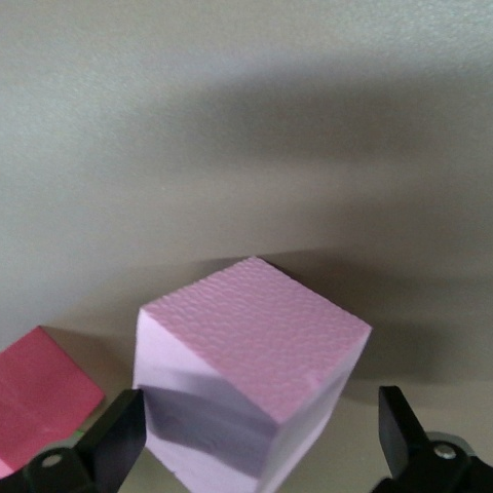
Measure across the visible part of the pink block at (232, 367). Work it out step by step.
Actual size ≈ 8.8 cm
Opposite edges: (170, 469), (288, 277)
Size in the image = √((288 − 170)² + (469 − 277)²) = 225 px
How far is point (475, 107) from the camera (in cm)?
12.8
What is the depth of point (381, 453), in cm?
20.1
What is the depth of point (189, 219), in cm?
17.4
